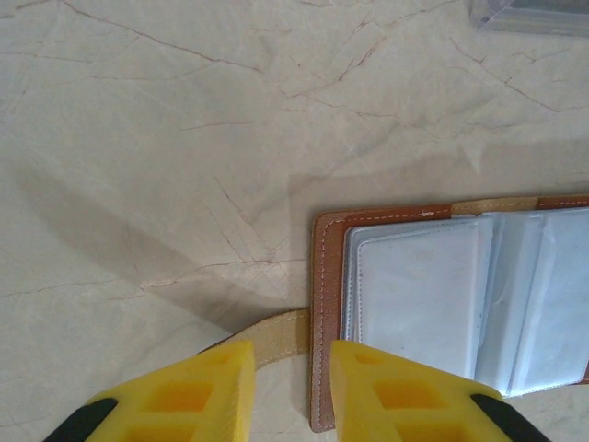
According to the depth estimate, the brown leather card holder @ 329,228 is 13.5 centimeters from the camera.
